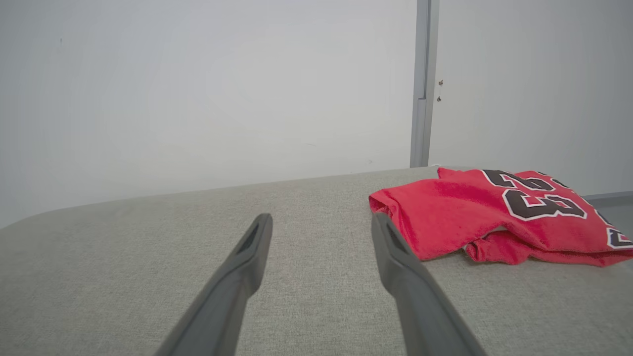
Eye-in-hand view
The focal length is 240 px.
Prompt: Is distance camera to the garment near (459, 213) smaller than 0.4 m?
Response: Yes

Prompt: Measure point (77, 111) to the garment near (459, 213), straight line. Roughly is fine. Answer in a sentence.
Response: That's roughly 0.83 m.

Prompt: How far back from the lens is point (283, 36)? Roughly is fine. Tell me briefly.
Response: Roughly 0.52 m.

Prompt: Please give distance of point (232, 209) from point (531, 341). Roughly is fine. Tell me briefly.
Response: Roughly 0.37 m.

Prompt: Camera distance of point (232, 209)? Roughly is fine. Answer in a sentence.
Response: I'd estimate 0.39 m.

Prompt: How far away does point (531, 341) sit from the point where this was shot? Roughly is fine. Answer in a sentence.
Response: The depth is 0.18 m.

